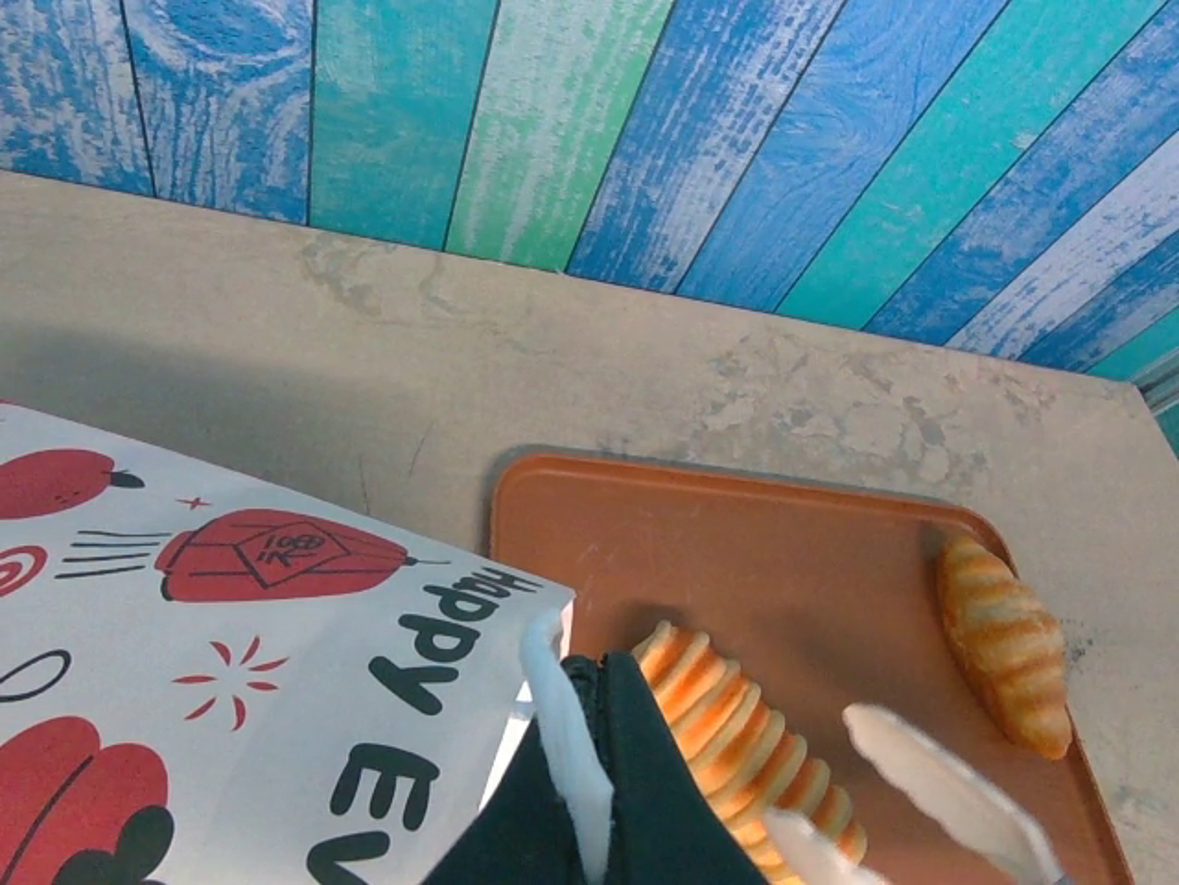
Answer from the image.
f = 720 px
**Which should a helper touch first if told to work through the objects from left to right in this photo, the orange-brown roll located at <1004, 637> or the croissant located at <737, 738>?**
the croissant

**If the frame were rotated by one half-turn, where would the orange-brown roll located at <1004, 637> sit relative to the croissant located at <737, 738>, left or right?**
left

